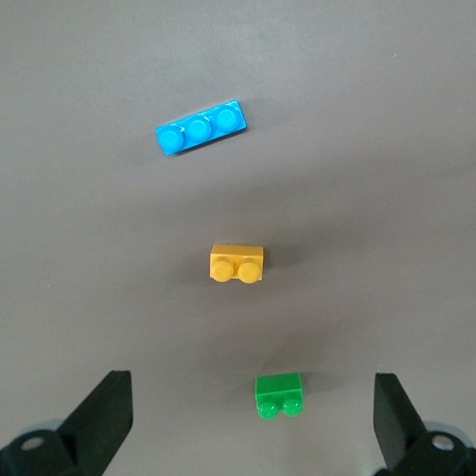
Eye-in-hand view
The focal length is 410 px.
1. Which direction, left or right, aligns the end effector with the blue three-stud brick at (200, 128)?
Left, judging by the image.
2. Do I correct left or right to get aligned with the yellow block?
I'd say left.
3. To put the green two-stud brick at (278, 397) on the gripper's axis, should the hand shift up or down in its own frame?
In the tool frame, the vertical direction toward the green two-stud brick at (278, 397) is down.
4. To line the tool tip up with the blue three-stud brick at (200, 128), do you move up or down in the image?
In the picture, up.
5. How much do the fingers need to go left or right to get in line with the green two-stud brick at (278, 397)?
Roughly 0.6cm right for the green two-stud brick at (278, 397).
